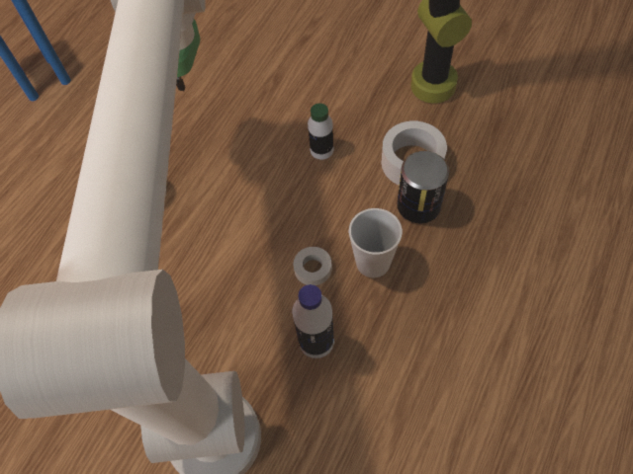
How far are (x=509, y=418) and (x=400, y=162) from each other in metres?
0.437

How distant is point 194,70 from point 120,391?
92.7 cm

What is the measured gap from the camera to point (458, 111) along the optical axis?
1.151 meters

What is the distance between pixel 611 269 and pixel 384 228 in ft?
1.205

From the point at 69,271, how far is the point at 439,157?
646mm

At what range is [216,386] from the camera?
0.735 metres

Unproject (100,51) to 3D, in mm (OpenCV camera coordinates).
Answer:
(-443, -380, 1272)

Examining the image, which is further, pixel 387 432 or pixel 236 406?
pixel 387 432

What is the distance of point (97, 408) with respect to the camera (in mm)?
437

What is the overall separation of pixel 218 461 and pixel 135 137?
481mm

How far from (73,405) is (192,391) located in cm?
17.5

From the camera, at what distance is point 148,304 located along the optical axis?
42.3cm

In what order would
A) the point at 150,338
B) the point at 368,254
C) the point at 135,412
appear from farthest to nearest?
the point at 368,254, the point at 135,412, the point at 150,338

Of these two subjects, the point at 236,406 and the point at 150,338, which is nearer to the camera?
the point at 150,338

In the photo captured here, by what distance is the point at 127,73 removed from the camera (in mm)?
606

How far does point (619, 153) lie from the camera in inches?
42.80

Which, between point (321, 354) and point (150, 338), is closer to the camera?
point (150, 338)

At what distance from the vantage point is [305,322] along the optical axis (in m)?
0.822

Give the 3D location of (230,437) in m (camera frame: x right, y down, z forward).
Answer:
(-0.099, 0.233, 0.719)

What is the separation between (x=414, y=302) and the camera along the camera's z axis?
96.9 cm

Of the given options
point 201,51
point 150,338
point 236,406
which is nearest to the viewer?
point 150,338

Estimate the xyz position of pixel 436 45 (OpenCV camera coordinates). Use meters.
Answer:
(0.205, -0.327, 1.061)

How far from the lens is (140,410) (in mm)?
520
